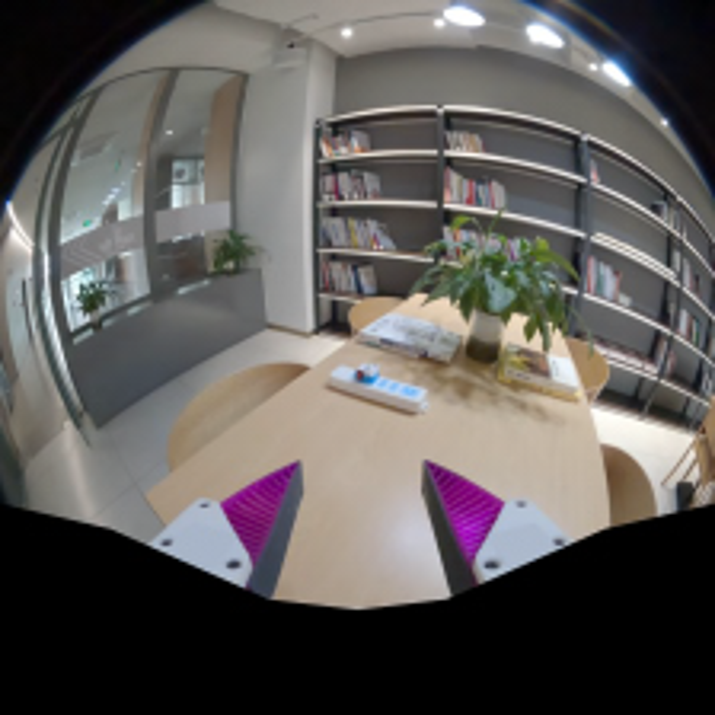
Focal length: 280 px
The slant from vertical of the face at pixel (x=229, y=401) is 48°.
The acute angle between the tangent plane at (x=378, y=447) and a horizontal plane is 0°.
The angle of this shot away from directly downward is 62°.
